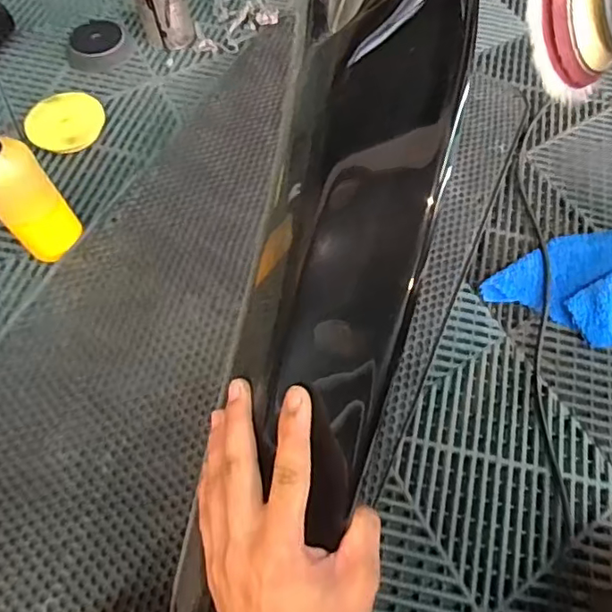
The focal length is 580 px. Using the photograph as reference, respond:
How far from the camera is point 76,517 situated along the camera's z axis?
62.9 centimetres

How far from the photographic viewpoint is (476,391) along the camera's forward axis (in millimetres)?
656

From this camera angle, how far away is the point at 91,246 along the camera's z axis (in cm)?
73.4

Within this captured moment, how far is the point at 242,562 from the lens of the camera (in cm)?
35.6

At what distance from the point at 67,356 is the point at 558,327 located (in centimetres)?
55.3

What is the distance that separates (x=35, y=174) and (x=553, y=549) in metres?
0.653

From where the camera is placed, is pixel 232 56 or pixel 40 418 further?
pixel 232 56

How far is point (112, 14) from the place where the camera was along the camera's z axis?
0.924 metres

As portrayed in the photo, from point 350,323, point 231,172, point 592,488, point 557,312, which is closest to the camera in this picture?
point 350,323

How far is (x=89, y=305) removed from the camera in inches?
27.69

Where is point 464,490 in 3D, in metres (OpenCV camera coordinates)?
(0.167, 0.183, 0.620)

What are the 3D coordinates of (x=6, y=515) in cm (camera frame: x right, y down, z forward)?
(-27.2, 18.6, 63.3)

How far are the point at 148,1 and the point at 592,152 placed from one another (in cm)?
68.2

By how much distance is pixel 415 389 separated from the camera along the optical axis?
0.652 m

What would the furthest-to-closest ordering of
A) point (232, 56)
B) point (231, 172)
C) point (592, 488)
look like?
point (232, 56) → point (231, 172) → point (592, 488)

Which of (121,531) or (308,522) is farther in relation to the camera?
(121,531)

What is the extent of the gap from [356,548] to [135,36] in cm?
82.5

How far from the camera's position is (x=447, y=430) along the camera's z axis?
2.109 feet

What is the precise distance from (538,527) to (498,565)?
5.3 cm

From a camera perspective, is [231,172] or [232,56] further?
[232,56]

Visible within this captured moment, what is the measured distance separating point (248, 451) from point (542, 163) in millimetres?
611

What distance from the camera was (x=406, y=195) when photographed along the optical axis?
320 millimetres

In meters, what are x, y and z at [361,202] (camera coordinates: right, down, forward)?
(0.034, -0.062, 0.330)
